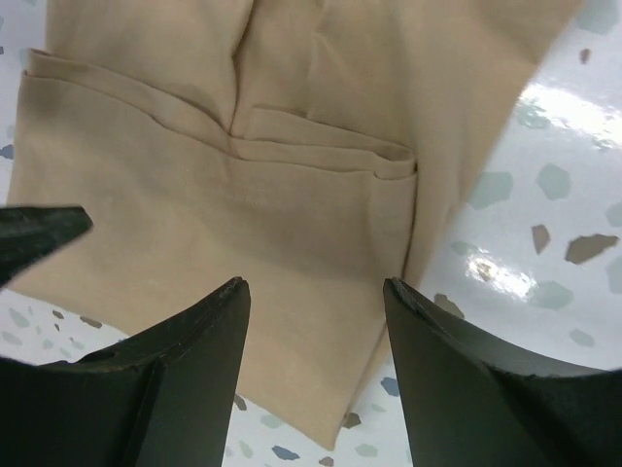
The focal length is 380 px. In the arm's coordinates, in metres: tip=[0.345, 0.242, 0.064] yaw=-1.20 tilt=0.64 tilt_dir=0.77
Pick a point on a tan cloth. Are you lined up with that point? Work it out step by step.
Tan cloth: at (236, 136)
Spot straight below the gripper: (340, 251)
Error right in the picture: about -0.053 m
Error up in the picture: about 0.055 m
Picture right, in the arm's axes = (cos(yaw), sin(yaw)) = (cos(-1.20), sin(-1.20)) = (0.362, -0.932)
Picture up, in the arm's axes = (-sin(yaw), cos(yaw)) = (0.932, 0.362)
Move = error right * picture right + error up * picture up = -0.053 * (0.362, -0.932) + 0.055 * (0.932, 0.362) = (0.032, 0.069) m
New position = tip + move = (0.345, 0.242) + (0.032, 0.069) = (0.377, 0.311) m
Distance to move = sqrt(0.032^2 + 0.069^2) = 0.076 m
Lined up (within 0.02 m)? 0.076 >= 0.02, so no
